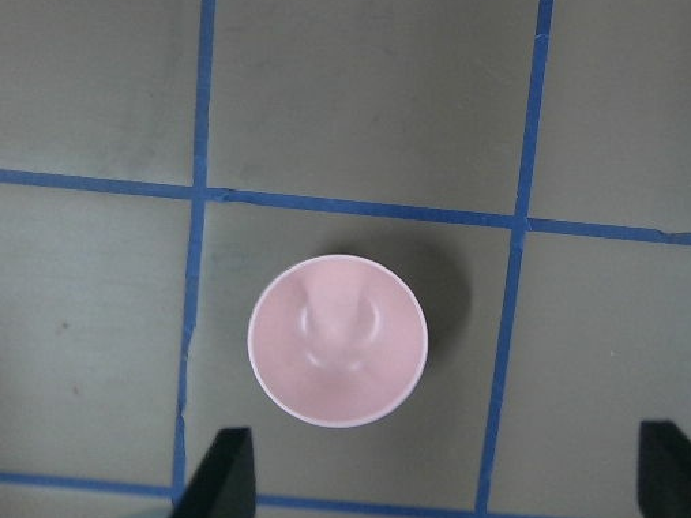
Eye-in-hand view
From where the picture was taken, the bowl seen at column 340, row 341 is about 473 mm away.
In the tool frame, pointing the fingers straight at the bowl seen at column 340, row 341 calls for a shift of 56 mm left and 72 mm down.
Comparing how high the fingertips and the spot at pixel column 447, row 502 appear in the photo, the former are higher.
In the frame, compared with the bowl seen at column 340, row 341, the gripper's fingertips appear lower.
